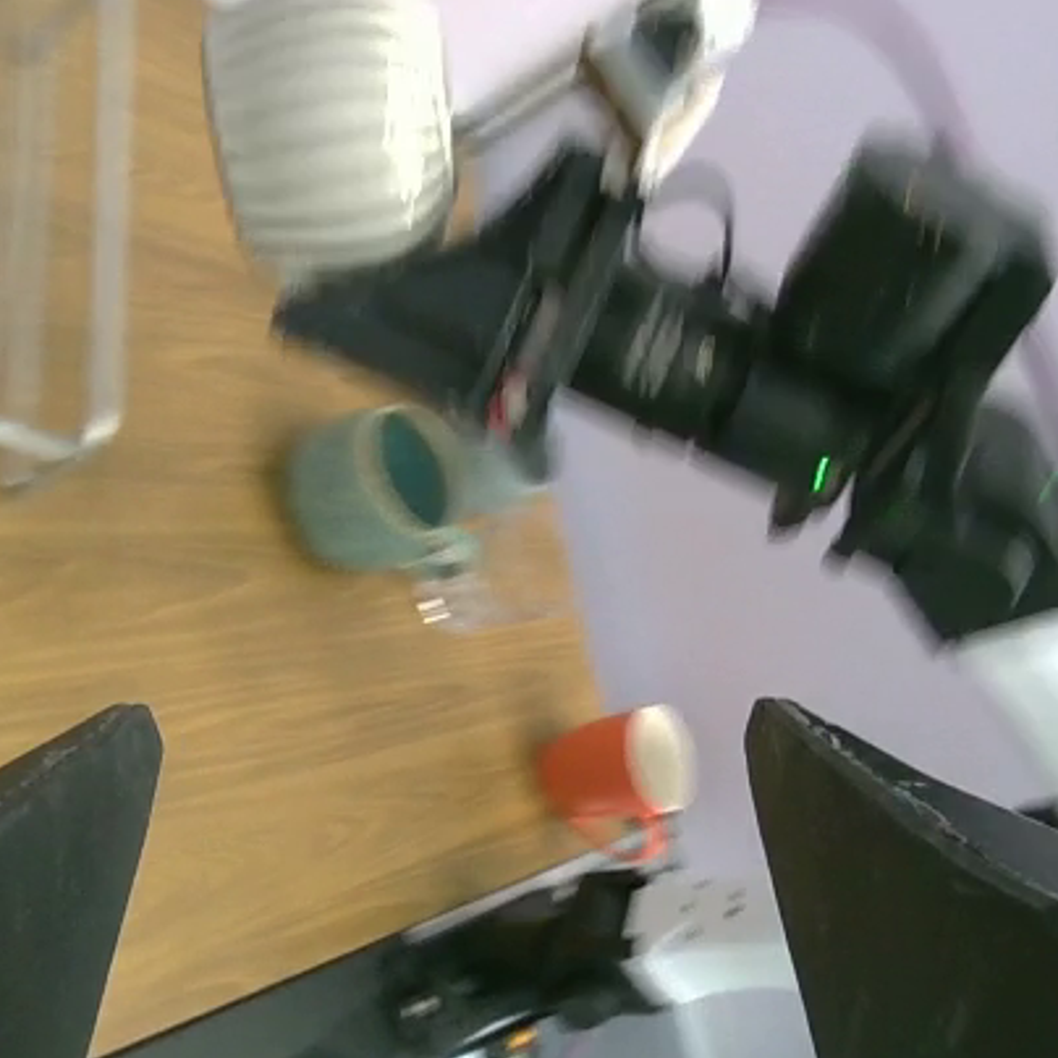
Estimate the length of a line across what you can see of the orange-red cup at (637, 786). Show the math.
Actual size ≈ 11.8 cm
Edges: (556, 814), (695, 767)
Size in pixels = √((695 - 556)² + (814 - 767)²) = 147 px
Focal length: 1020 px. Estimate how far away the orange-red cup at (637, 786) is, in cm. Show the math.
Distance = focal length · actual size / size in pixels = 1020 · 11.8 / 147 = 81.9 cm
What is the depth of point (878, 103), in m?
0.840
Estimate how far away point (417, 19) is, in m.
0.334
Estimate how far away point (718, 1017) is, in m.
0.935
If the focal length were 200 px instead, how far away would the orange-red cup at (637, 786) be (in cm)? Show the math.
Distance = focal length · actual size / size in pixels = 200 · 11.8 / 147 = 16.1 cm
